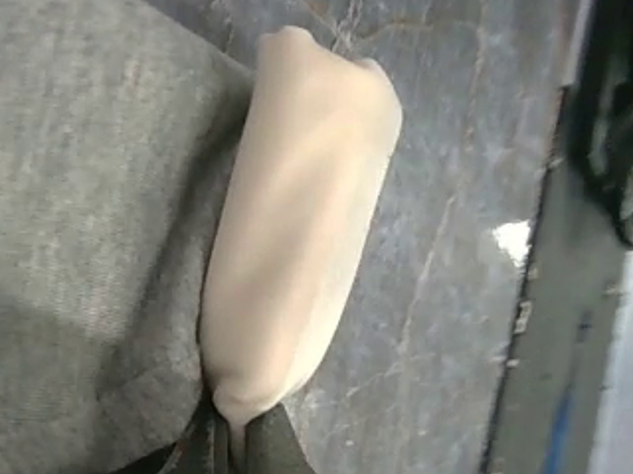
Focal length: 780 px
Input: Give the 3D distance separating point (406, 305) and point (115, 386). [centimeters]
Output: approximately 11.0 cm
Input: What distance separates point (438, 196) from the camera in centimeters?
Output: approximately 23.3 cm
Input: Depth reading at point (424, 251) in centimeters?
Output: approximately 22.7 cm
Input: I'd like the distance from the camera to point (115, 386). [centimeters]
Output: approximately 12.6 cm
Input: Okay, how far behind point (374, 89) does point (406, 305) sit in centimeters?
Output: approximately 8.5 cm
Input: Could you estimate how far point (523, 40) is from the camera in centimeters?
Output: approximately 28.5 cm
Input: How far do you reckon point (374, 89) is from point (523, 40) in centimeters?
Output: approximately 16.9 cm
